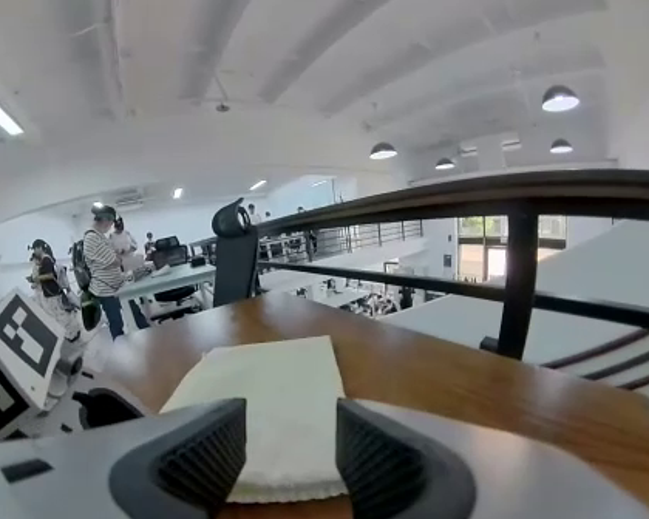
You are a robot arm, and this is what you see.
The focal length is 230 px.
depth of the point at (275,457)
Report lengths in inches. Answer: 6.5 in from the camera.
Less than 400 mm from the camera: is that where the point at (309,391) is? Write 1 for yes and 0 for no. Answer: 1
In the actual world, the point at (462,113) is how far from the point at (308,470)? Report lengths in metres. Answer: It's about 6.113 m.
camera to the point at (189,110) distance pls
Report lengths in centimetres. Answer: 321.3 cm, roughly.
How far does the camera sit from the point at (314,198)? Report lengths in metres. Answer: It's roughly 5.556 m from the lens.
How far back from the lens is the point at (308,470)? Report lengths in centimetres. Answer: 15.2 cm or so.
